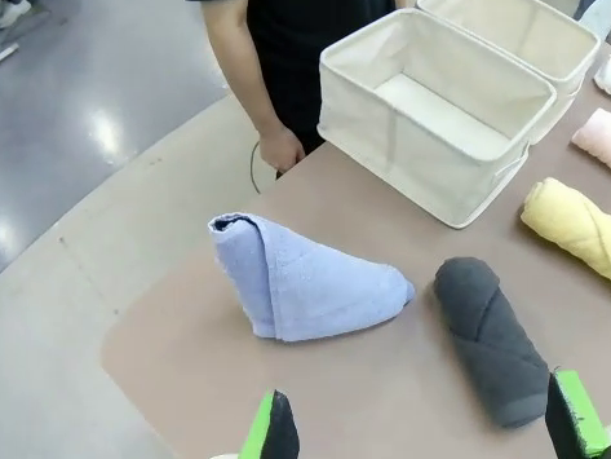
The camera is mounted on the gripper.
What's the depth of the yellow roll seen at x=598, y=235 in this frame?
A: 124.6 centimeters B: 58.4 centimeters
B: 58.4 centimeters

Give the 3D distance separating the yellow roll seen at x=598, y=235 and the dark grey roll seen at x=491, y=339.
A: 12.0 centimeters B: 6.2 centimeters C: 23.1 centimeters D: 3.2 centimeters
C: 23.1 centimeters

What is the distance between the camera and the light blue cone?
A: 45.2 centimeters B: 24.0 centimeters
A: 45.2 centimeters

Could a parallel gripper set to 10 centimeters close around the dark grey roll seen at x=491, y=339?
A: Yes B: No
A: Yes

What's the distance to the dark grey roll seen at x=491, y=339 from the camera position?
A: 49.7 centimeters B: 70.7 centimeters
A: 49.7 centimeters

